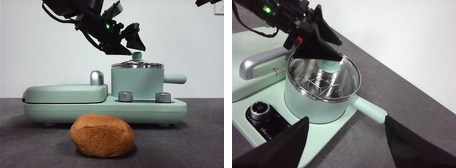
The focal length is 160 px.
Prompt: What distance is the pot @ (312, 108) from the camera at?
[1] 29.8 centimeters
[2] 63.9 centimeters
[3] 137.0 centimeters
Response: 1

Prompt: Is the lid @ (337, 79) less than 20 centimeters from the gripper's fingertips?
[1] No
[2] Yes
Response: 1

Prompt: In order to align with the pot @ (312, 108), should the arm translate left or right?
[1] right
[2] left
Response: 2

